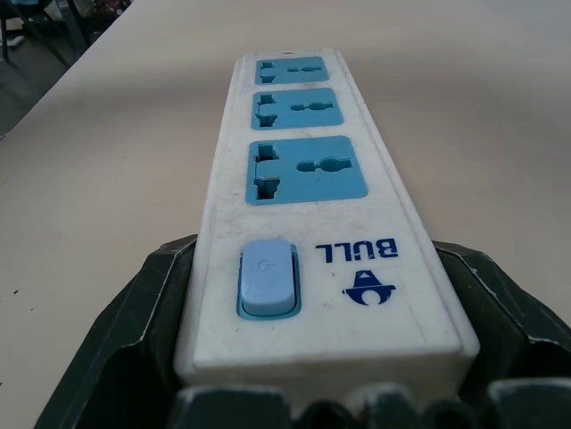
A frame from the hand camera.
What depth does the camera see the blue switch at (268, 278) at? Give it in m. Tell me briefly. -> Somewhere near 0.070 m.
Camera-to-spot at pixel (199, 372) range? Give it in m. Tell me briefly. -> About 0.061 m from the camera.
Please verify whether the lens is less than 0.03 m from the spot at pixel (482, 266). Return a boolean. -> false
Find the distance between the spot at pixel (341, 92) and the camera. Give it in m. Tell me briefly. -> Somewhere near 0.143 m.
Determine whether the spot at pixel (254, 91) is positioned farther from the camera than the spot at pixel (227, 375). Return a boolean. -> true
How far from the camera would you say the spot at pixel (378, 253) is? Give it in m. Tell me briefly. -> It's roughly 0.076 m from the lens.
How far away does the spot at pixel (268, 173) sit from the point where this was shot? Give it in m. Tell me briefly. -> 0.102 m.
